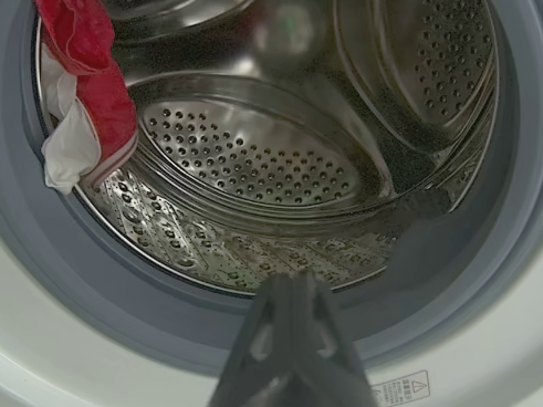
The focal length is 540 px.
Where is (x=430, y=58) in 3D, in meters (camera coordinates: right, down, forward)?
(0.184, -0.168, 0.643)

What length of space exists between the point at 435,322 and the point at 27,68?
0.31m

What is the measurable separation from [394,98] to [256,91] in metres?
0.17

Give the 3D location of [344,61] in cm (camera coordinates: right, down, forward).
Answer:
(8.6, -16.6, 66.0)

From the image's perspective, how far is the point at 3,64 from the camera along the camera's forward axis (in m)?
0.31

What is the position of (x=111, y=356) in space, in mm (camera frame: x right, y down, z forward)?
(-117, 112, 395)

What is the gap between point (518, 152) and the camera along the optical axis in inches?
11.59

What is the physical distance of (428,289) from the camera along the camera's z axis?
14.18 inches

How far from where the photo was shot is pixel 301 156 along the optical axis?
72.5 centimetres

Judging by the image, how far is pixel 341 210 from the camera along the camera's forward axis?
0.76 meters

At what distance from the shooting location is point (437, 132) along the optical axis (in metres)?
0.68

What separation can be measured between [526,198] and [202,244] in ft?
1.53

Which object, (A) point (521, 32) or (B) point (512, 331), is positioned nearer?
(A) point (521, 32)

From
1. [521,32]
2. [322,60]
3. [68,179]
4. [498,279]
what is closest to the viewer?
[521,32]

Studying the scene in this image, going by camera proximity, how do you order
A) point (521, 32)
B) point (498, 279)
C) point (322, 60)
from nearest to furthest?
point (521, 32)
point (498, 279)
point (322, 60)

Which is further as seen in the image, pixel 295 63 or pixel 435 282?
pixel 295 63

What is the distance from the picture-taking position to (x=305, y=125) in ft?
2.31

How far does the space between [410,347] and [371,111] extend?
0.38 metres

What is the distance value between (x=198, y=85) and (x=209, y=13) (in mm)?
85

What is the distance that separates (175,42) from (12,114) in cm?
36.0

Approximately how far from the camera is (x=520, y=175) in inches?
11.80

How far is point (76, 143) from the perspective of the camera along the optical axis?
431mm

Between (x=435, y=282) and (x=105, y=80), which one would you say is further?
(x=105, y=80)
